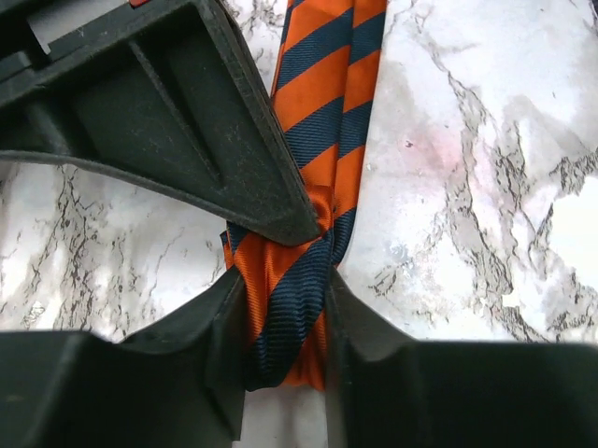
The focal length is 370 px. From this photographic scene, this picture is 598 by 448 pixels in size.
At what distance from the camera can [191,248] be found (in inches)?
6.44

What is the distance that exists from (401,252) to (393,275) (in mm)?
11

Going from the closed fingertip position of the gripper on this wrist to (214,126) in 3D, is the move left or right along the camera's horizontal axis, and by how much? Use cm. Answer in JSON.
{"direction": "left", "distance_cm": 2.1}

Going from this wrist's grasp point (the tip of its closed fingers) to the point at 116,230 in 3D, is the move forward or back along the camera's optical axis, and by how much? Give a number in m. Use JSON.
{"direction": "forward", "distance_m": 0.020}

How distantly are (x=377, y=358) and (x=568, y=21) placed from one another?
235 millimetres

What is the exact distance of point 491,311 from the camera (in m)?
0.146

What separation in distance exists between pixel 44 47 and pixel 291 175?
7.7 cm

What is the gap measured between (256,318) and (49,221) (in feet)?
0.397

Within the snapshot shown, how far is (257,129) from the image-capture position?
0.114 meters

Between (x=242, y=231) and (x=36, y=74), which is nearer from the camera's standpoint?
(x=36, y=74)

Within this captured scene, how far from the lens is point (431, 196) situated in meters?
0.164

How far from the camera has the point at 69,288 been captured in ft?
0.529

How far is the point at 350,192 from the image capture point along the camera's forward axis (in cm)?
16.4

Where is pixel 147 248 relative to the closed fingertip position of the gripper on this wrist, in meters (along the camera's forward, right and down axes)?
(0.016, -0.064, -0.010)

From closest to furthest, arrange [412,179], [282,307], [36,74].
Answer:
[36,74], [282,307], [412,179]

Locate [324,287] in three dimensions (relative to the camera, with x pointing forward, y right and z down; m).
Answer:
(0.117, 0.007, 0.019)

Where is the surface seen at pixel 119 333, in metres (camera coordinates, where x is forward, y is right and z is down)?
(0.153, -0.077, 0.044)

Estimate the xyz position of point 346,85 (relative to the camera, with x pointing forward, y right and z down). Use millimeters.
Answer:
(181, 22, -71)

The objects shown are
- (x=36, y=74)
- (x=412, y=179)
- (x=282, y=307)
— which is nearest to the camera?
(x=36, y=74)

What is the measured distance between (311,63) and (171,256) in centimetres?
11.5

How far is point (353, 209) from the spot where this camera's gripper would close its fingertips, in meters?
0.042

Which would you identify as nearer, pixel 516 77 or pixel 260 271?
pixel 260 271

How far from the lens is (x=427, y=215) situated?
0.529ft

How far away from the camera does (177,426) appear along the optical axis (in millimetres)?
62

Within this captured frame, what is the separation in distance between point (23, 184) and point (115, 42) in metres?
0.127

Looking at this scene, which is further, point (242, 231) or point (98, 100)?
point (242, 231)

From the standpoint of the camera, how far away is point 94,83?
0.111 m
